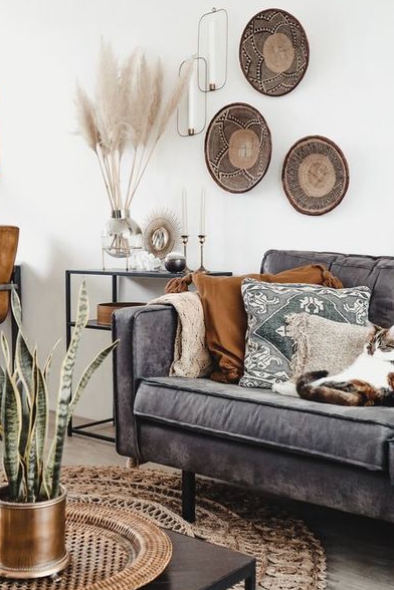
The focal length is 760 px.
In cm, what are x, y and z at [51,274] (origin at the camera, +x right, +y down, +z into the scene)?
(-80, -11, 418)

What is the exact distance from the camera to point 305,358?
2481mm

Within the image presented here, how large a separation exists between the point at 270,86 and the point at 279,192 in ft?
1.47

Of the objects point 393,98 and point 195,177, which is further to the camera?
point 195,177

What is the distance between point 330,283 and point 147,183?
136 centimetres

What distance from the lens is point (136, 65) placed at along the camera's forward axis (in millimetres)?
3678

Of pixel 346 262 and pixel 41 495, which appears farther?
pixel 346 262

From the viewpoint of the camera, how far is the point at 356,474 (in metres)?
2.03

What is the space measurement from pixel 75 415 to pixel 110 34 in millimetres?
1996

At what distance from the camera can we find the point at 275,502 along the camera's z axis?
2.67 meters

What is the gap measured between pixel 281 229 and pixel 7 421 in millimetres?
2285

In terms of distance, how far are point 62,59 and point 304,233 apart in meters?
1.71

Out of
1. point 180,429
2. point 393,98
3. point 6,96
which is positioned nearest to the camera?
point 180,429

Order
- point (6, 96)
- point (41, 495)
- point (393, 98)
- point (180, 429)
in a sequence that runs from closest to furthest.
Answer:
point (41, 495), point (180, 429), point (393, 98), point (6, 96)

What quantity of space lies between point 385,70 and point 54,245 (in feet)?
6.57

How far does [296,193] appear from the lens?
3.22 m

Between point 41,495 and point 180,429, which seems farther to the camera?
point 180,429

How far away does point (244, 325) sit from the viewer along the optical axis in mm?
2718

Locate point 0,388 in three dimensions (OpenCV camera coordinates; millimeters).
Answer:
(-354, 169, 1360)

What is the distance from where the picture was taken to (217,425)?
90.6 inches

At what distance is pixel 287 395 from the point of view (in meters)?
2.36

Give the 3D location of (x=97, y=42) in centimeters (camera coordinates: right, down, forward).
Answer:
(-50, -128, 387)

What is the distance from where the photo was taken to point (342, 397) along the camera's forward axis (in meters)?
2.19
